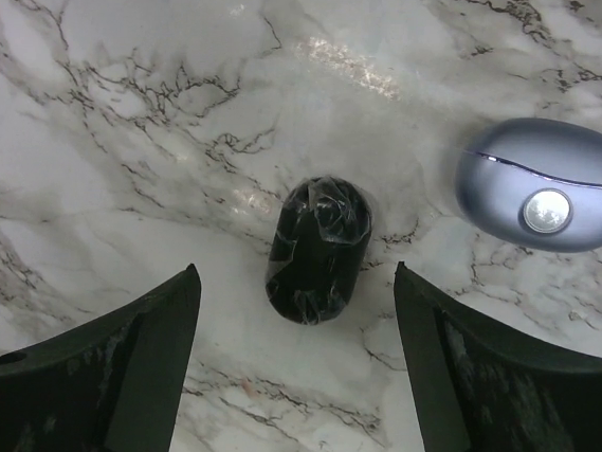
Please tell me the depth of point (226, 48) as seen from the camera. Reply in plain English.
Maybe 18.5 cm.
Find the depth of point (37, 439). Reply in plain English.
Somewhere near 6.5 cm.
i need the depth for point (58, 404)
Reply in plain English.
It's roughly 6.9 cm from the lens.
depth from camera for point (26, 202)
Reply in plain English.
It's roughly 22.8 cm from the lens.
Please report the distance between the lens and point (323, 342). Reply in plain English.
Estimated at 20.6 cm.
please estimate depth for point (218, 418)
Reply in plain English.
Roughly 23.0 cm.
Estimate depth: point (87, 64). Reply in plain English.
About 20.2 cm from the camera.
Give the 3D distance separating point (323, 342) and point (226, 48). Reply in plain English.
They're about 14.6 cm apart.
